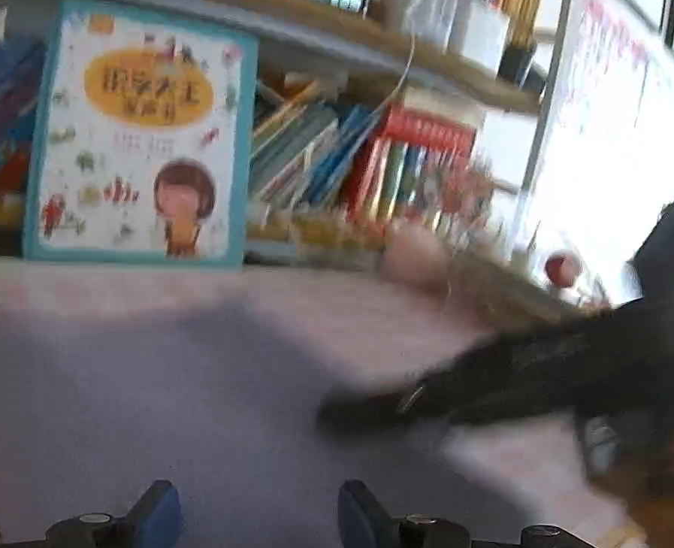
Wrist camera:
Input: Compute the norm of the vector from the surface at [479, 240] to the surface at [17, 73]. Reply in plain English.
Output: The distance is about 72.9 cm.
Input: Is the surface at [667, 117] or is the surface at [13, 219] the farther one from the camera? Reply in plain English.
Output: The surface at [667, 117] is further.
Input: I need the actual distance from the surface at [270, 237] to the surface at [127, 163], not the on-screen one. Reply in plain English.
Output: That's roughly 20.7 cm.
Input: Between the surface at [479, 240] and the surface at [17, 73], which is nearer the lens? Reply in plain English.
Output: The surface at [17, 73], I think.
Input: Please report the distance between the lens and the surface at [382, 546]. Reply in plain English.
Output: Roughly 9.6 cm.
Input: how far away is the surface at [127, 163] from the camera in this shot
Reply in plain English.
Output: Approximately 55.2 cm.
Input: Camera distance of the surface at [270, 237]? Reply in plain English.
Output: Estimated at 69.1 cm.
